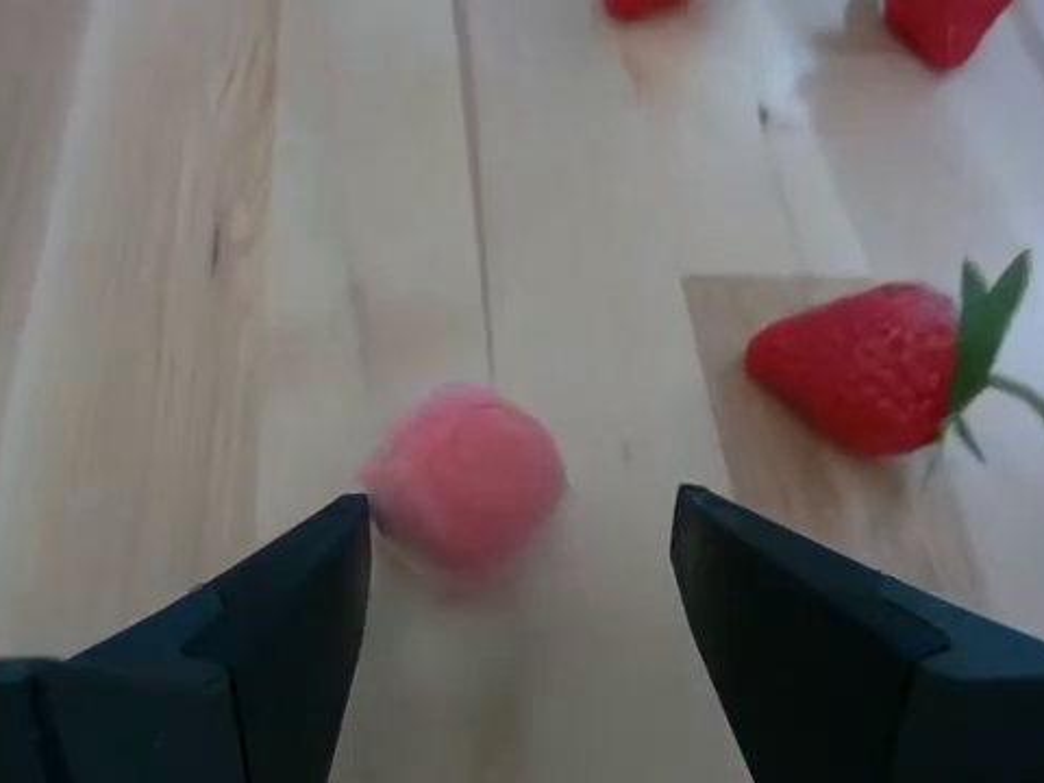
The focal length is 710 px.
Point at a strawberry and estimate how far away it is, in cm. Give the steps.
Location: (873, 359)
Edge pixels: (881, 285), (925, 444)
Size in pixels = √((925 − 881)² + (444 − 285)²) = 165 px
True size ≈ 3.0 cm
Depth = focal length × true size ÷ size in pixels = 710 × 3.0 ÷ 165 = 12.9 cm
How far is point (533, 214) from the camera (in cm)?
15.6
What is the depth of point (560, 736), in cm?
11.1
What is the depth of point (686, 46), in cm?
18.7
